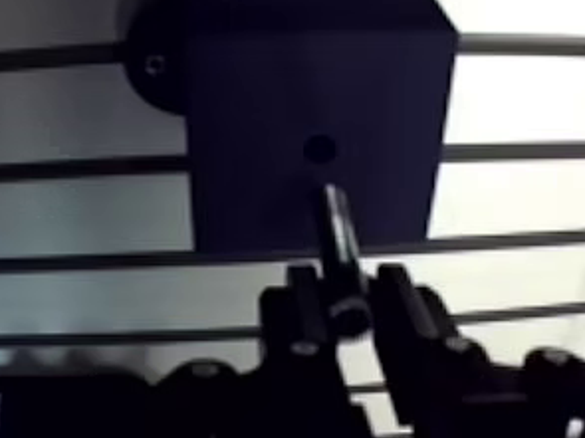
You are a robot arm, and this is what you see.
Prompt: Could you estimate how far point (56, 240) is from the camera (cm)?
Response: Approx. 31.4 centimeters.

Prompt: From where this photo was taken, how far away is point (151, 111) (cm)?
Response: Approx. 28.1 centimeters.

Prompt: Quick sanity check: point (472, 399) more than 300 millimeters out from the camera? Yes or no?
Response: No.

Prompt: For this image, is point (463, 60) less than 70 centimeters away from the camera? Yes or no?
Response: Yes.

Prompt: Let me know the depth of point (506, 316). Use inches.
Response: Approx. 15.0 inches.

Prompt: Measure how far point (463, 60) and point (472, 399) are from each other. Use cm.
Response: Approx. 19.1 centimeters.

